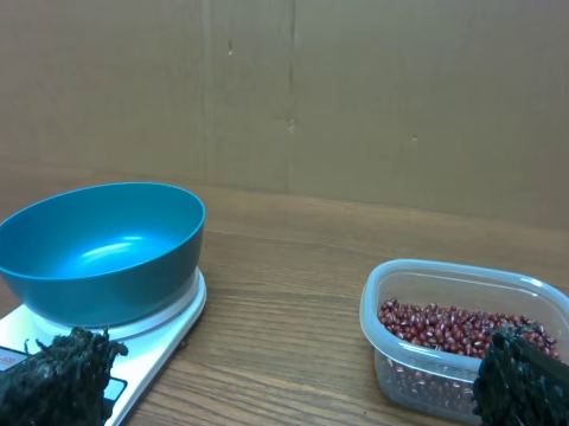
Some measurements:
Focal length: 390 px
(1) Panning which way, left or right, would be sensible if you want the white scale seen at (152, 336) centred in the shot?
Solution: left
(2) Would the big blue bowl seen at (91, 253) be on the right or left hand side of a person looking over the camera's shoulder?
Solution: left
(3) If the camera pans steadily, which direction, left or right, keeps the big blue bowl seen at (91, 253) in view the longest?
Solution: left
